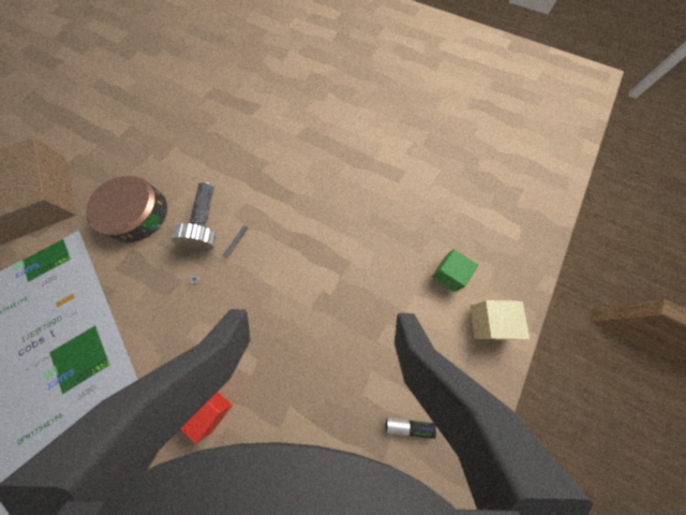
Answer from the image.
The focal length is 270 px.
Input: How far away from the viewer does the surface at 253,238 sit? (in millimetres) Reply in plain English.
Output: The surface at 253,238 sits about 355 mm away.
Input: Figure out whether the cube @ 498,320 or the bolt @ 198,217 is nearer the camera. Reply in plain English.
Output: The cube, I think.
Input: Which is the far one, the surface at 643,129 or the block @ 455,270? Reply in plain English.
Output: That's the surface at 643,129.
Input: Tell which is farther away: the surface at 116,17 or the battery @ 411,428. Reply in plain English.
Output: I'd go with the surface at 116,17.
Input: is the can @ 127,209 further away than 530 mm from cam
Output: Nope
